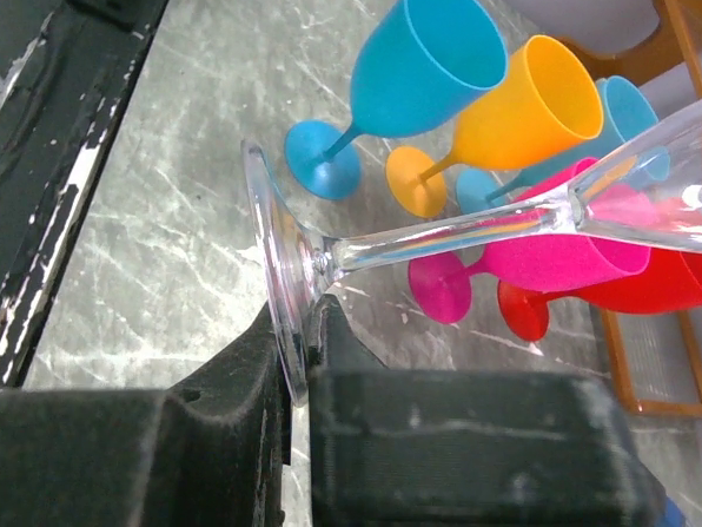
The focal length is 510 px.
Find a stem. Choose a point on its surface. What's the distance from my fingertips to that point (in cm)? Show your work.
Where the fingertips would meet: at (308, 306), depth ≈ 14.9 cm
Stem: at (538, 215), depth ≈ 13.8 cm
Ahead = object depth − fingertip depth = 13.8 − 14.9 = -1.1 cm
Right of the fingertips ≈ 6.3 cm
Down from the fingertips ≈ -2.6 cm
Distance = √(ahead² + right² + down²) = √((-1.1)² + 6.3² + (-2.6)²) = 6.9 cm
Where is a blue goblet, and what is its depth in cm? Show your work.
Location: (459, 54)
Edge pixels: (321, 196), (479, 4)
Span in pixels = √((479 − 321)² + (196 − 4)²) = 249 px
True span ≈ 18.3 cm
Depth = focal length × true span ÷ span in pixels = 510 × 18.3 ÷ 249 = 37.5 cm
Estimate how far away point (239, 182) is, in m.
0.388
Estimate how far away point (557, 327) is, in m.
0.535
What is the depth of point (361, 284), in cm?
41.5
